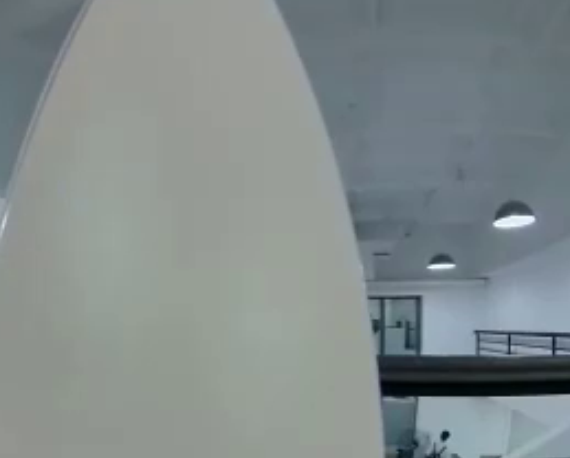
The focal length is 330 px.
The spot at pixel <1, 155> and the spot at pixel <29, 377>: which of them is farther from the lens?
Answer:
The spot at pixel <1, 155>
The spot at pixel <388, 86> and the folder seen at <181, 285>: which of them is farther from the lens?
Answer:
The spot at pixel <388, 86>
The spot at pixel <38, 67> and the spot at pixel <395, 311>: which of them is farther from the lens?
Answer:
The spot at pixel <395, 311>
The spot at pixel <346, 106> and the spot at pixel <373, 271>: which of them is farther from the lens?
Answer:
The spot at pixel <373, 271>
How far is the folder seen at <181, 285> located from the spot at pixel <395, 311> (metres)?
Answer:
6.71 m
